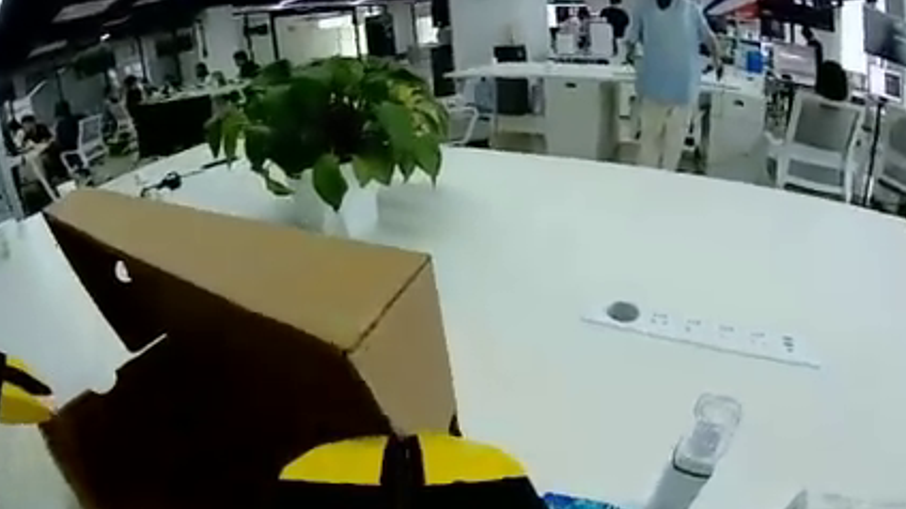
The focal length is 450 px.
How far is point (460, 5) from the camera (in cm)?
500.1
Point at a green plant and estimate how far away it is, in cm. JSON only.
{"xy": [321, 116], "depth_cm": 59.2}
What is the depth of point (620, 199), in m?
0.752
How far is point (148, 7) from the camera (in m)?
5.237
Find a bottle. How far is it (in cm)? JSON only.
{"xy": [701, 448], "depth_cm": 18.7}
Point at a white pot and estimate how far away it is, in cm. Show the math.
Position in the image: (353, 221)
Edges: (291, 201), (377, 201)
Size in the image = 377 − 291 = 86 px
True size ≈ 14.0 cm
Depth = focal length × true size ÷ size in the image = 450 × 14.0 ÷ 86 = 73.3 cm
